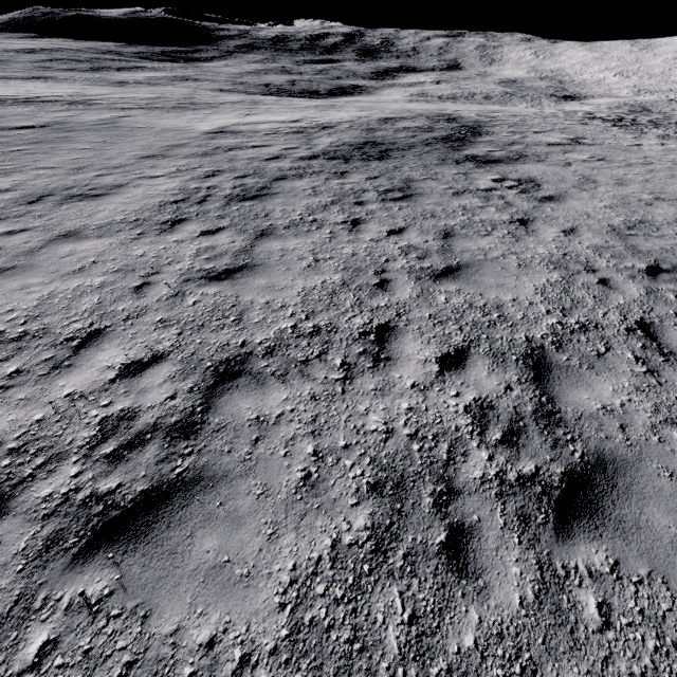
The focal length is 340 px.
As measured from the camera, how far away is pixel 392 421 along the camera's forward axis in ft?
12.6

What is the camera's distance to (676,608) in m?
2.66

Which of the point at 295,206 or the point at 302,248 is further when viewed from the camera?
the point at 295,206

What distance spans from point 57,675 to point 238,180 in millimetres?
10766

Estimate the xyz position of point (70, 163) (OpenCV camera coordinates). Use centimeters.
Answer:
(-878, -573, 1109)

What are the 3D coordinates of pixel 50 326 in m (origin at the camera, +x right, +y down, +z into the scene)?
(-4.18, -0.18, 4.91)

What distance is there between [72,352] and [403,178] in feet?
33.0

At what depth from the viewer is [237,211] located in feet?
27.6

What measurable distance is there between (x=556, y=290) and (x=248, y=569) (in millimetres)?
6252

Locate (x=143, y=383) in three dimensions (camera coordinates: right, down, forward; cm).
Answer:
(-239, 55, 414)

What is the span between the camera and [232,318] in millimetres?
5133

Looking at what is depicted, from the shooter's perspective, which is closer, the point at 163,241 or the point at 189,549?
the point at 189,549

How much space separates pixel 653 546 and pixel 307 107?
27847 mm

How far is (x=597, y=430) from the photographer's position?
3836 millimetres

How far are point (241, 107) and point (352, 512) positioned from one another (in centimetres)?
2607

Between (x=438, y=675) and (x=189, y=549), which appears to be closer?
(x=438, y=675)

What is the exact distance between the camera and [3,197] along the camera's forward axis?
8703 mm

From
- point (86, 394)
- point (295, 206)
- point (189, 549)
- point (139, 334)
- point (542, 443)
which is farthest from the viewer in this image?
point (295, 206)

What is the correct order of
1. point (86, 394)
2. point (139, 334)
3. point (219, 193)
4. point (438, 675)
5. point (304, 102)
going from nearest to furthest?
1. point (438, 675)
2. point (86, 394)
3. point (139, 334)
4. point (219, 193)
5. point (304, 102)

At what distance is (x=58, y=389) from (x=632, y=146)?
23.4m

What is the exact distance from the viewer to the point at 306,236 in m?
7.38

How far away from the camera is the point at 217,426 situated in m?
3.72

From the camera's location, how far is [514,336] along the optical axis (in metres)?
5.00
